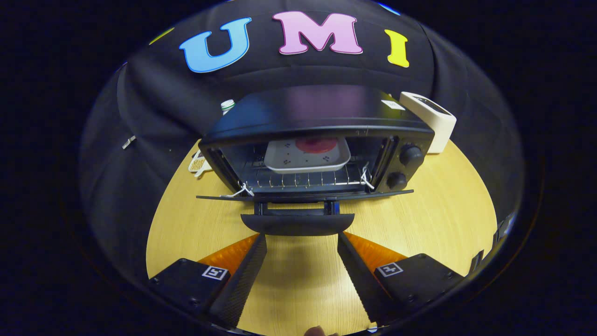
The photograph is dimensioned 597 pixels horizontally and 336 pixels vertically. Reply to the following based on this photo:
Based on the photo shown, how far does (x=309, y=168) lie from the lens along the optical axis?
0.248m

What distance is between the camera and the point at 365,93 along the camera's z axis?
23.4cm

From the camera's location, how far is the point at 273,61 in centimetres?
45.9

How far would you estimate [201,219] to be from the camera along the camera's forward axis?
0.286 metres

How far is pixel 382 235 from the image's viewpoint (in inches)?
8.83

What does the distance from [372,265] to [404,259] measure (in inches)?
0.85

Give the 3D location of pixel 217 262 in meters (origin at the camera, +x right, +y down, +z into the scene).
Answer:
(-0.060, 0.072, 0.078)

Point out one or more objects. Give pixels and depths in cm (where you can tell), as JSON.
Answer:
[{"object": "bench", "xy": [433, 210]}, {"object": "tray", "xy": [305, 156], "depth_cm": 27.2}, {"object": "door", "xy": [303, 197]}, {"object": "toaster oven", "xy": [322, 135], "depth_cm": 14.7}]

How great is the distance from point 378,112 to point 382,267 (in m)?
0.193

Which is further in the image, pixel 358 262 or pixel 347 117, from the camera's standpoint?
pixel 347 117

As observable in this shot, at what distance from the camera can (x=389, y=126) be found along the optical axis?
14.1 centimetres

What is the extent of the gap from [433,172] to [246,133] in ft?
1.442

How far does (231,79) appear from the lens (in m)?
0.486

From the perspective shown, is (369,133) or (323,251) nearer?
(369,133)

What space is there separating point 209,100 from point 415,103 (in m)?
0.823

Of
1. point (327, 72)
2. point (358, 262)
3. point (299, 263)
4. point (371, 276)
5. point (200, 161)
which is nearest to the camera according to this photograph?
point (371, 276)

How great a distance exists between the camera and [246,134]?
0.498ft

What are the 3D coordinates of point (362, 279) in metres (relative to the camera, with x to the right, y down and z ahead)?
(0.038, 0.076, 0.068)
